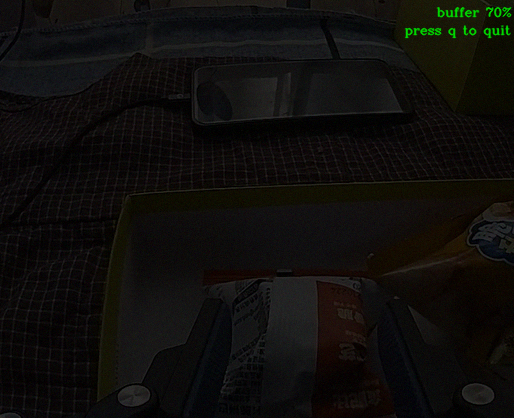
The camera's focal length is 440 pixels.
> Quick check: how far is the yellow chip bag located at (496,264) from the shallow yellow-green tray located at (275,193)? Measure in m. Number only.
0.106
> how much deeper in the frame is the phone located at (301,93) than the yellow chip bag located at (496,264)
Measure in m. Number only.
0.160
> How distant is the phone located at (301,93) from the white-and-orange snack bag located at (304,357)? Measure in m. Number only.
0.228
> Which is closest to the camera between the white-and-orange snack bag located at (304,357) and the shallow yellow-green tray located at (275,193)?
white-and-orange snack bag
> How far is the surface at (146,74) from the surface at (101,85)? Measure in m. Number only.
0.037
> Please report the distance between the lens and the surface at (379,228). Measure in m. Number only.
0.225
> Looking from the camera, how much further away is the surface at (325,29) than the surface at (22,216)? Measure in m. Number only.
0.162
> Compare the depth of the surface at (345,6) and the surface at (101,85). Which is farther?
surface at (345,6)
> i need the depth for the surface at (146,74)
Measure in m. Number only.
0.326
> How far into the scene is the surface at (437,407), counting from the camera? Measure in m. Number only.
0.071
